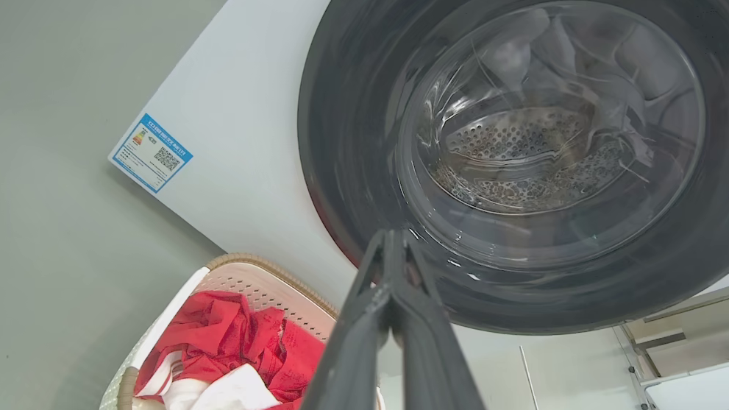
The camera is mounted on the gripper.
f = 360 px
[request] How do point <525, 400> and point <145, 42> compare, which is closer to the camera?
[reply] point <145, 42>
[request] What's the camera depth reading for point <350, 247> (cm)?
[reply] 43.6
[request] Distance of point <644, 146> from the lens (cm)?
[reply] 33.6
